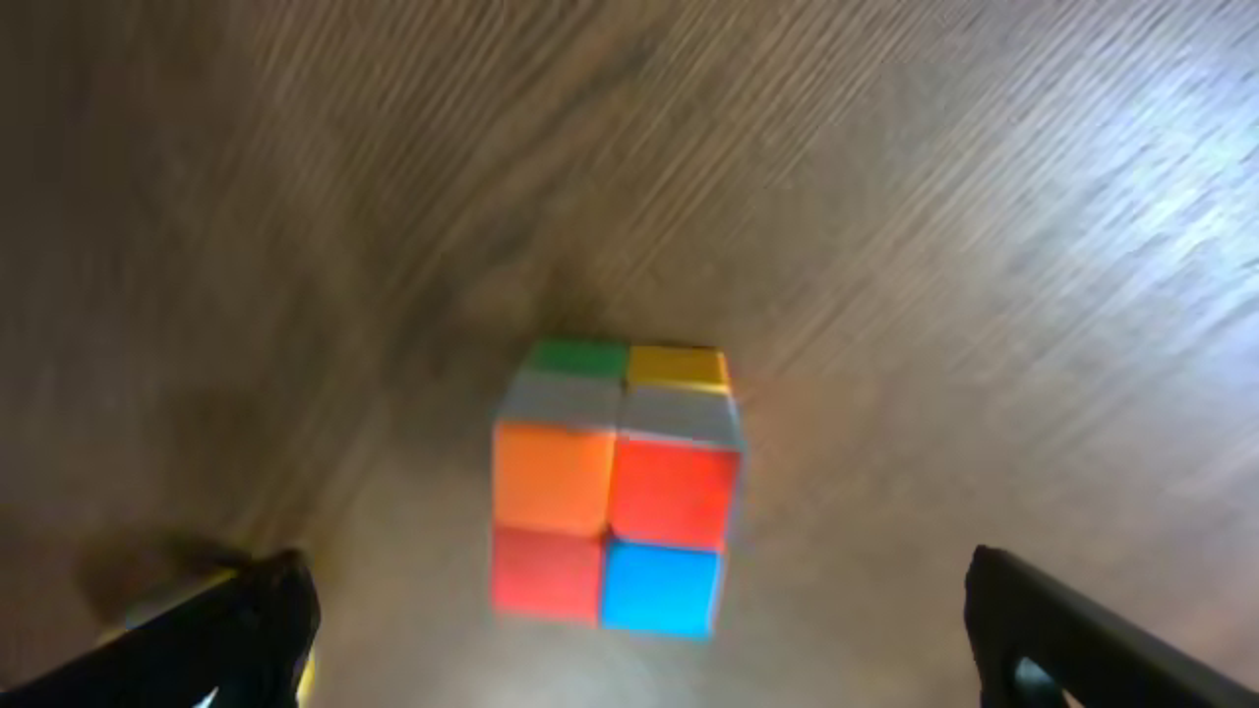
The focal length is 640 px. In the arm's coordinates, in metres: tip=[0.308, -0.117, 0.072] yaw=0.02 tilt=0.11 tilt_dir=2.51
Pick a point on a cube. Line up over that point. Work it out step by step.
Cube: at (618, 439)
Where the gripper would land: (638, 471)
Error right in the image ≈ -0.004 m
Error up in the image ≈ 0.006 m
Image right, in the arm's axes = (cos(yaw), sin(yaw)) = (cos(0.02), sin(0.02)) = (1.000, 0.020)
Image up, in the arm's axes = (-sin(yaw), cos(yaw)) = (-0.020, 1.000)
Move = error right · image right + error up · image up = -0.004 · (1.000, 0.020) + 0.006 · (-0.020, 1.000) = (-0.004, 0.006) m
Goal = tip + move = (0.308, -0.117) + (-0.004, 0.006) = (0.304, -0.111) m
Distance to move = √((-0.004)² + 0.006²) = 0.007 m
Lined up before moving (within 0.02 m)? 0.007 < 0.02, so yes
